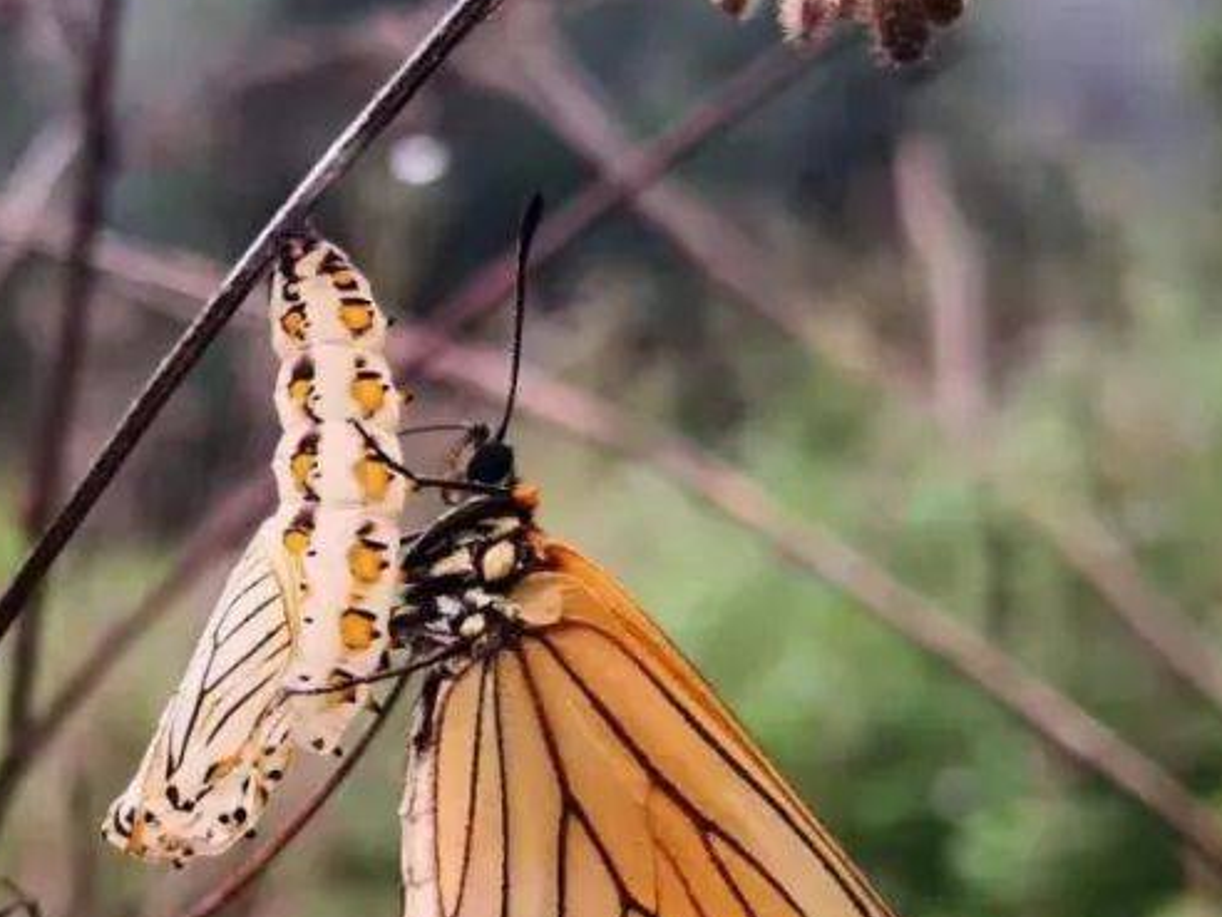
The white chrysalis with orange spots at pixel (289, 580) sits 12.0 cm from the camera.
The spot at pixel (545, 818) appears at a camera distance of 17.5 cm.
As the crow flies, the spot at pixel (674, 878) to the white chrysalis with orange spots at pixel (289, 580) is 6.8 cm.
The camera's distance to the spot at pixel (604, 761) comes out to 17.9 cm.
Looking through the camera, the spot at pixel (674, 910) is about 17.9 cm away.
